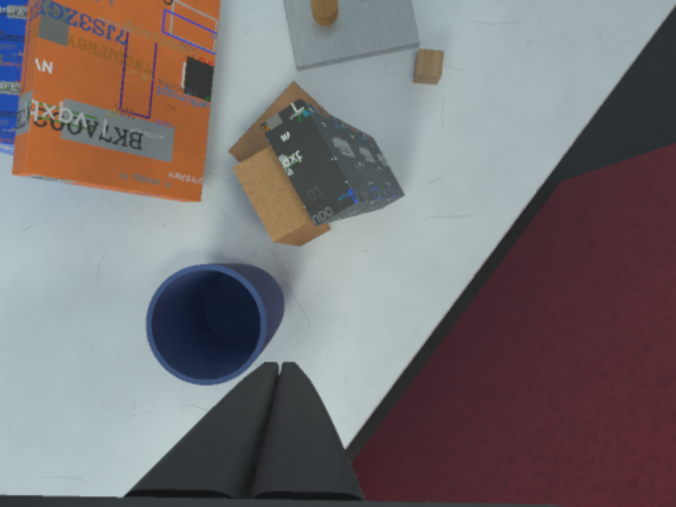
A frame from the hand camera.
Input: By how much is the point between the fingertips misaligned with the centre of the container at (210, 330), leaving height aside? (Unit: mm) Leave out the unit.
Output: 77
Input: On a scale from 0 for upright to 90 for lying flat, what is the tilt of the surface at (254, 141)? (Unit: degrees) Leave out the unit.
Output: 90
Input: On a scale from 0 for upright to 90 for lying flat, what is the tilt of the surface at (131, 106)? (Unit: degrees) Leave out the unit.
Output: 42
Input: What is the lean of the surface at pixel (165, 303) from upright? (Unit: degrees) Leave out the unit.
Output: 0
